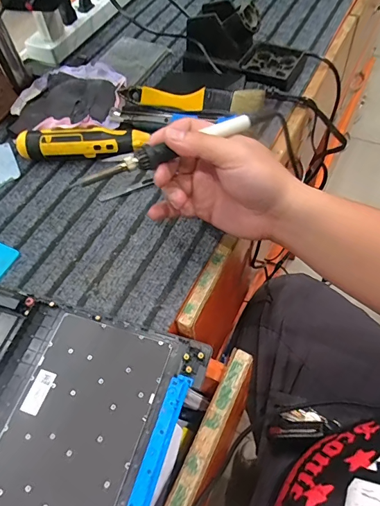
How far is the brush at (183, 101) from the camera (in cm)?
49.7
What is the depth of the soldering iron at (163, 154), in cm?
34.4
